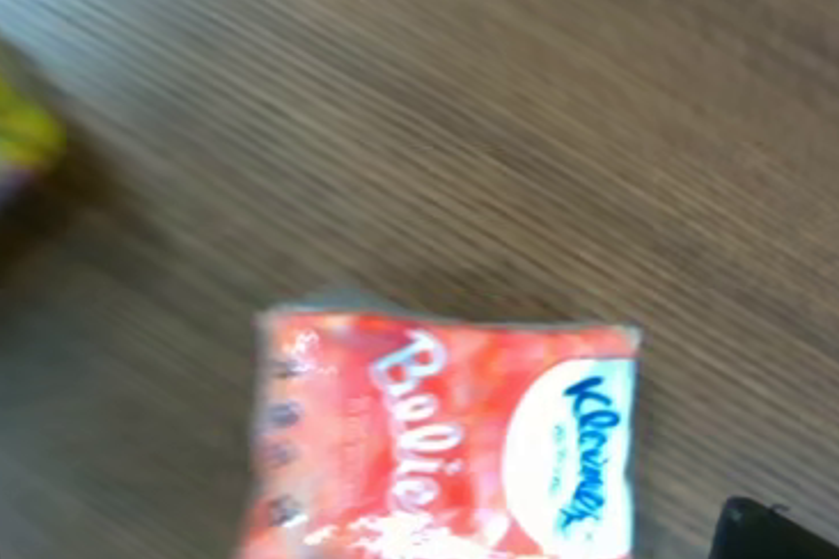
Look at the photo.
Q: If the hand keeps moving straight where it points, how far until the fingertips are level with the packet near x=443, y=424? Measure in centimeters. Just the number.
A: 3.7
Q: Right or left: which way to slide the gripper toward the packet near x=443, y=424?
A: right
